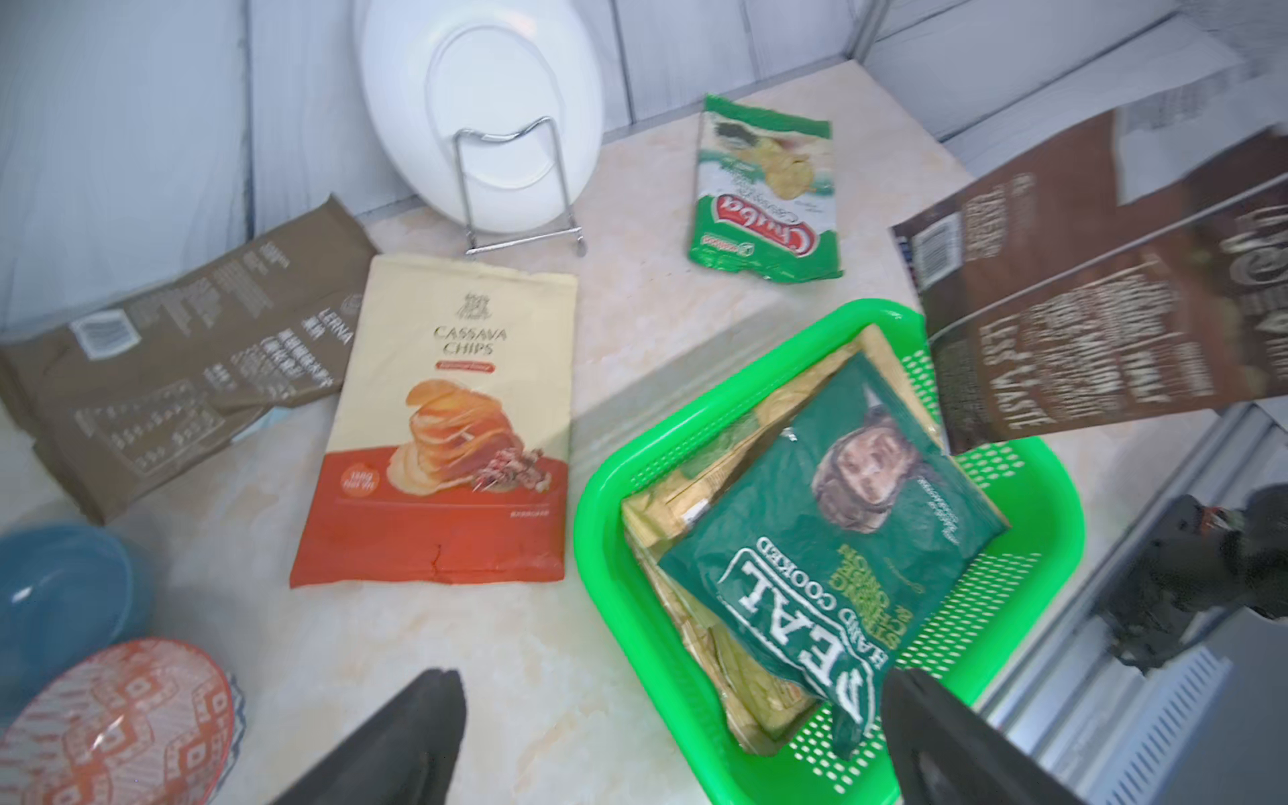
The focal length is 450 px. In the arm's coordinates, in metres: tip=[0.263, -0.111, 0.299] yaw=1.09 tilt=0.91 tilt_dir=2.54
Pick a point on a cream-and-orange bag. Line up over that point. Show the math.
Cream-and-orange bag: pixel (440, 496)
Spot straight below the gripper: (606, 655)
Error right in the picture ≈ -0.138 m
Error up in the picture ≈ 0.109 m
Picture right, in the arm's axes = (cos(yaw), sin(yaw)) = (cos(1.09), sin(1.09)) = (0.462, 0.887)
Picture up, in the arm's axes = (-sin(yaw), cos(yaw)) = (-0.887, 0.462)
Move = error right × picture right + error up × picture up = -0.138 × (0.462, 0.887) + 0.109 × (-0.887, 0.462) = (-0.160, -0.072) m
Target = tip + move = (0.263, -0.111) + (-0.160, -0.072) = (0.103, -0.183) m
Distance to move = √((-0.160)² + (-0.072)²) = 0.175 m
Lined up to begin with (within 0.02 m)? 0.175 ≥ 0.02, so no
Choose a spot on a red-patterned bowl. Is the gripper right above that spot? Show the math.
Red-patterned bowl: pixel (127, 733)
Spot straight below the gripper: (606, 655)
Error right in the picture ≈ -0.272 m
Error up in the picture ≈ -0.034 m
Picture right, in the arm's axes = (cos(yaw), sin(yaw)) = (cos(1.09), sin(1.09)) = (0.462, 0.887)
Picture up, in the arm's axes = (-sin(yaw), cos(yaw)) = (-0.887, 0.462)
Move = error right × picture right + error up × picture up = -0.272 × (0.462, 0.887) + (-0.034) × (-0.887, 0.462) = (-0.096, -0.257) m
Target = tip + move = (0.263, -0.111) + (-0.096, -0.257) = (0.167, -0.368) m
Distance to move = √((-0.096)² + (-0.257)²) = 0.274 m
Lined up (within 0.02 m)? 0.274 ≥ 0.02, so no
